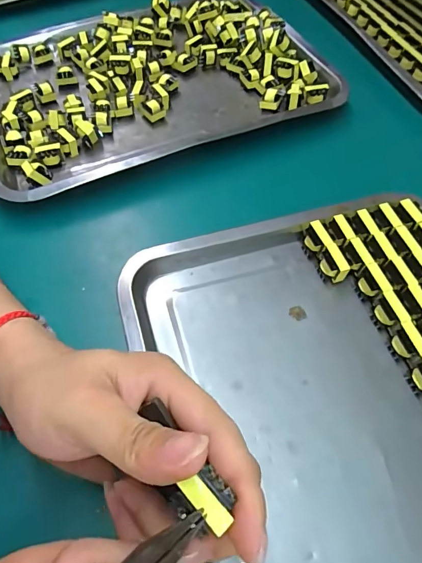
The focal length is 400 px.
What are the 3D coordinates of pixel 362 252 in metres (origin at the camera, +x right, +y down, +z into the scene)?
(0.115, -0.024, 0.322)

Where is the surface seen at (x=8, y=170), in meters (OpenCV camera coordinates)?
(-0.197, -0.108, 0.364)

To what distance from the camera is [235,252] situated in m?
0.337

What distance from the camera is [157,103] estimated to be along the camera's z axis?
16.22 inches

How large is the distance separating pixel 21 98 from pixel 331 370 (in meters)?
0.401

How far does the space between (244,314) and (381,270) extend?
11.0 cm

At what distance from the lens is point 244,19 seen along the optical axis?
17.95 inches

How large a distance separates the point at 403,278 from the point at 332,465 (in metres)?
0.143

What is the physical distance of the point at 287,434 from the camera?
0.915 feet

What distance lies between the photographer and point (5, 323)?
0.218 m

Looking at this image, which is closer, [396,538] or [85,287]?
[396,538]

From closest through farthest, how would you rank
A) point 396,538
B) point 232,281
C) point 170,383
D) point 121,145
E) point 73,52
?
1. point 170,383
2. point 396,538
3. point 232,281
4. point 121,145
5. point 73,52

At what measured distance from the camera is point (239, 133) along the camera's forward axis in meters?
0.381

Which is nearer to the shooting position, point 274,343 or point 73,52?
point 274,343

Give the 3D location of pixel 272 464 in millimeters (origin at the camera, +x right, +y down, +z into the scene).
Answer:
(37, 114, 270)

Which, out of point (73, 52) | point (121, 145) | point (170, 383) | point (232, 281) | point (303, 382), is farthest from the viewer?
point (73, 52)

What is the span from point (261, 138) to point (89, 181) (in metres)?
0.174

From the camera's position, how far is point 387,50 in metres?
0.482

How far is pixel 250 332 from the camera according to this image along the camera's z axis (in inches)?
12.15

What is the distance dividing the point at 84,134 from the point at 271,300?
9.49 inches

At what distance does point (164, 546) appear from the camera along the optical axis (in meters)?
0.149

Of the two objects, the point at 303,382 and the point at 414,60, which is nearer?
the point at 303,382
